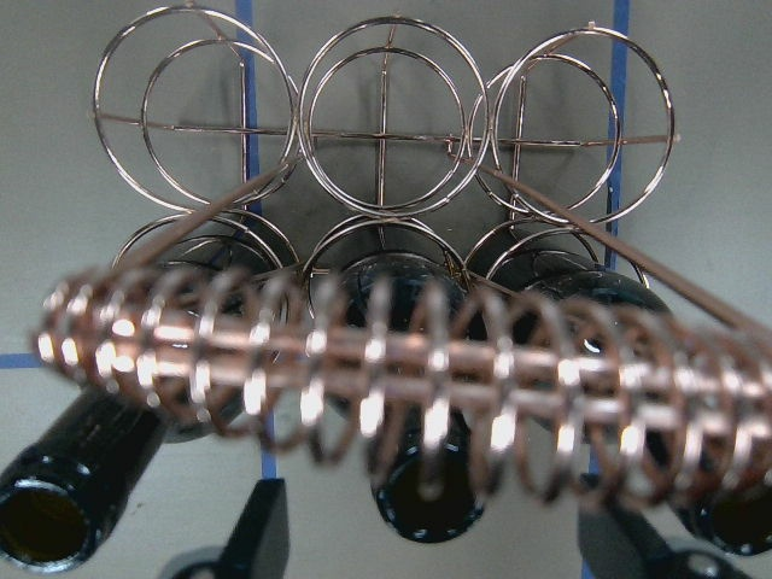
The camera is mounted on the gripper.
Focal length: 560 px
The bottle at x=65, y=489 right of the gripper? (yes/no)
No

